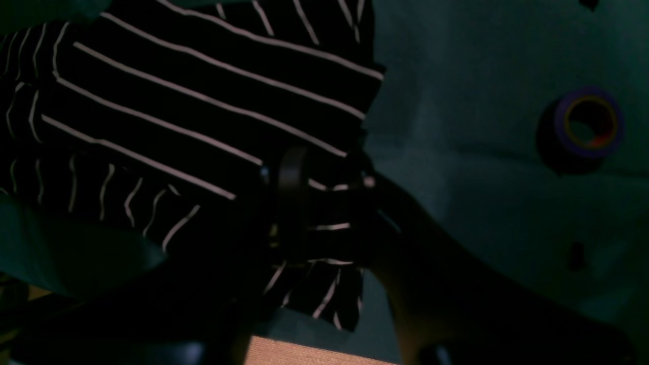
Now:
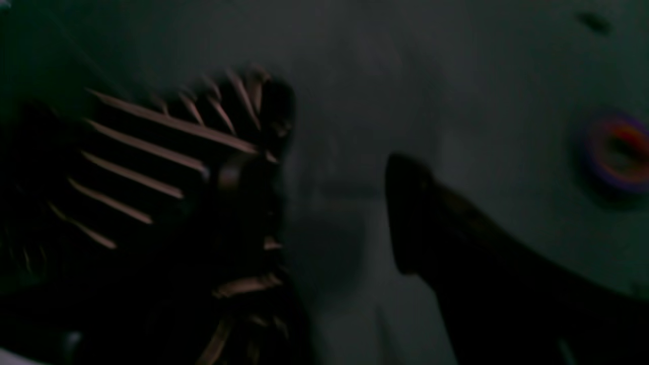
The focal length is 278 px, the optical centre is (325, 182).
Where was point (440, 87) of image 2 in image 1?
[418, 46]
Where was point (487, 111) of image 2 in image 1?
[457, 76]
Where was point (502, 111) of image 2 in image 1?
[469, 79]
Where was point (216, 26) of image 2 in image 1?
out of view
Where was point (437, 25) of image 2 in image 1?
out of view
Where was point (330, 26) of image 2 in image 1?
out of view
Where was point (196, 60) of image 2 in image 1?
out of view
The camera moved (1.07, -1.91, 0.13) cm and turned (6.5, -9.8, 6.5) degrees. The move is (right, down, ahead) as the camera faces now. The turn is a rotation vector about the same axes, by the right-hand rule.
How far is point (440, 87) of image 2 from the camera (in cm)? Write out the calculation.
Match in image 1: (418, 46)
Lens distortion: small
Without the rotation = (418, 46) rotated by (-6.5, 9.8, -6.5) degrees = (453, 63)
Parallax in y = 63 - 87 = -24 px
Pixels from centre = 63 - 182 = -119 px
Depth = (focal length * move down - pixels from centre * move ahead) / parallax = (278 * (-1.91) - (-119) * 0.13) / (-24) = (-530.98 - (-15.47)) / (-24) = -515.51 / (-24) = 21.5 cm
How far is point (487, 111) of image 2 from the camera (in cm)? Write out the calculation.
Match in image 1: (457, 76)
Lens distortion: small
Without the rotation = (457, 76) rotated by (-6.5, 9.8, -6.5) degrees = (501, 85)
Parallax in y = 85 - 111 = -26 px
Pixels from centre = 85 - 182 = -97 px
Depth = (focal length * move down - pixels from centre * move ahead) / parallax = (278 * (-1.91) - (-97) * 0.13) / (-26) = (-530.98 - (-12.61)) / (-26) = -518.37 / (-26) = 19.9 cm
